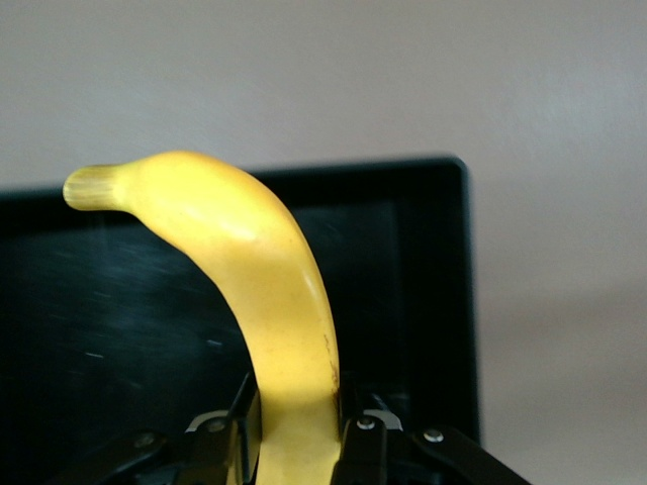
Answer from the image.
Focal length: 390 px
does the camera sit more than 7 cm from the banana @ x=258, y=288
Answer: yes
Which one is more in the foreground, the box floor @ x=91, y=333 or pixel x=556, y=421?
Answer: the box floor @ x=91, y=333
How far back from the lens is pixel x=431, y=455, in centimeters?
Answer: 10.2 cm
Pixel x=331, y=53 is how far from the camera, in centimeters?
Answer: 29.8 cm
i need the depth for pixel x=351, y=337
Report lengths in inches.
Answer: 12.2 in
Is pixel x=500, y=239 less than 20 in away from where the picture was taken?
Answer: yes
